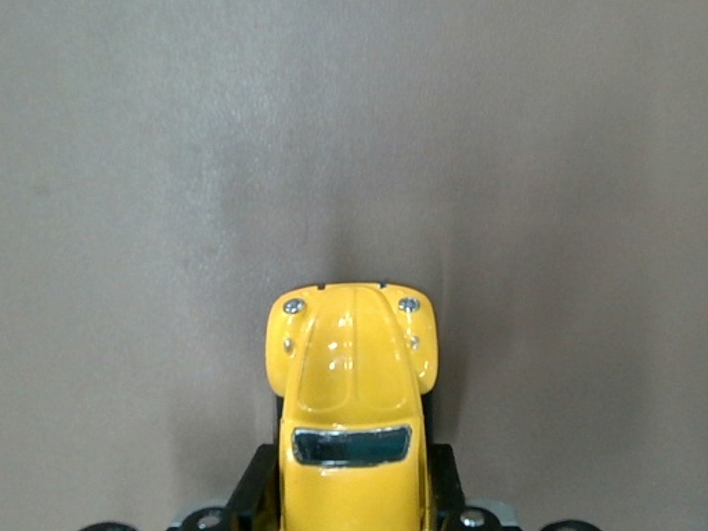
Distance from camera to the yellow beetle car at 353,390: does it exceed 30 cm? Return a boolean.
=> false
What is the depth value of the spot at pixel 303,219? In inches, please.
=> 6.2 in
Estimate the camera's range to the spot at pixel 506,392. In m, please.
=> 0.161 m
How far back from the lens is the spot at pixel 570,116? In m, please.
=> 0.154 m
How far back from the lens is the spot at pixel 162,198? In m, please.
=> 0.157 m
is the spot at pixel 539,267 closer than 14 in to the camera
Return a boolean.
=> true
